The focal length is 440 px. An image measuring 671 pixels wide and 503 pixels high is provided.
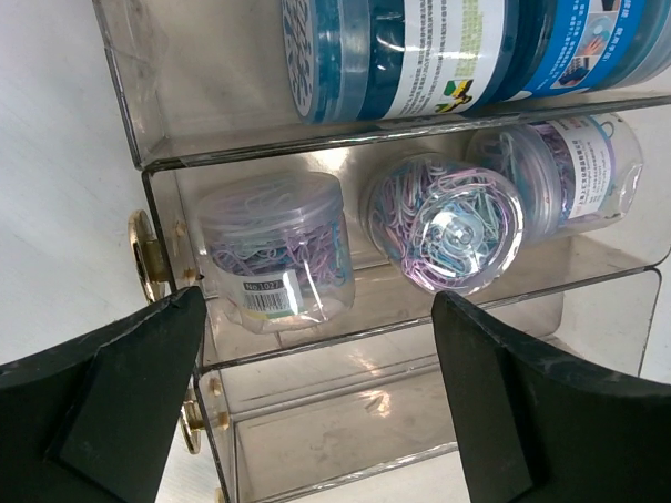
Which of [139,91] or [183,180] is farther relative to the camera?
[183,180]

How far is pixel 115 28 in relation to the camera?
0.12 meters

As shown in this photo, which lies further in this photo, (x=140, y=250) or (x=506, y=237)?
(x=506, y=237)

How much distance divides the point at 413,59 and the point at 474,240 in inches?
3.27

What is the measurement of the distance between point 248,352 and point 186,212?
0.239 ft

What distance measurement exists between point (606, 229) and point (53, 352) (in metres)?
0.26

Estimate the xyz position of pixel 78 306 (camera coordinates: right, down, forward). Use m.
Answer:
(-0.125, 0.027, 0.209)

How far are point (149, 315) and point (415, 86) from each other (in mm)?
112

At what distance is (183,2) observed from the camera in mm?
174

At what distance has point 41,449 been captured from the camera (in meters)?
0.07

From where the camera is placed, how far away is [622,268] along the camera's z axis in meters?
0.21

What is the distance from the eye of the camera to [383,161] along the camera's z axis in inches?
8.68

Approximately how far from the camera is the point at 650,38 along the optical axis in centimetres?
16.2

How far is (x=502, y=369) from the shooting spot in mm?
89

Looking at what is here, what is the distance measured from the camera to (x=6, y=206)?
0.19 meters

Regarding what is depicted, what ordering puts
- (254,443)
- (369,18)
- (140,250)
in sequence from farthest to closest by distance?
(254,443)
(140,250)
(369,18)

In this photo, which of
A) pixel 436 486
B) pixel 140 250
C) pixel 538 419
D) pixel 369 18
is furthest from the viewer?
pixel 436 486

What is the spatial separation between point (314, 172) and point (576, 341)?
0.669ft

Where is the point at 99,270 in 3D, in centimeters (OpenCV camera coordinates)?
(-11.2, 0.9, 20.5)

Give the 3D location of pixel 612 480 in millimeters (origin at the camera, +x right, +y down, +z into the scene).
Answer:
(38, 31, 59)

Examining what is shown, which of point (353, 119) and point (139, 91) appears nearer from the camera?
point (139, 91)

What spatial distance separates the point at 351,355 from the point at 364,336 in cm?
7.8

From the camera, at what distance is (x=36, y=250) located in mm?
195
